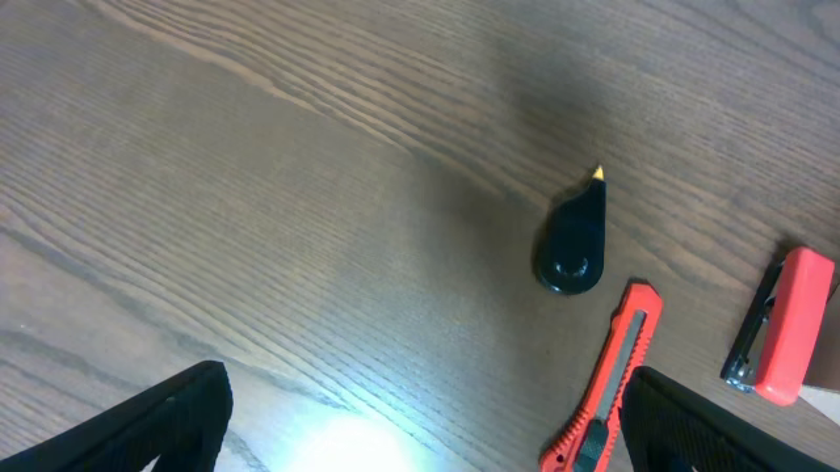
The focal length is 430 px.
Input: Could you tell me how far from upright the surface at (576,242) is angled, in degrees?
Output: roughly 87 degrees
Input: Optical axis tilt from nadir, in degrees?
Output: roughly 12 degrees
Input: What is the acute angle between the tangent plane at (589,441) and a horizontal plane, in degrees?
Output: roughly 5 degrees
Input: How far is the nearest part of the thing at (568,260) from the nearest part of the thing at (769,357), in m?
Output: roughly 0.101 m
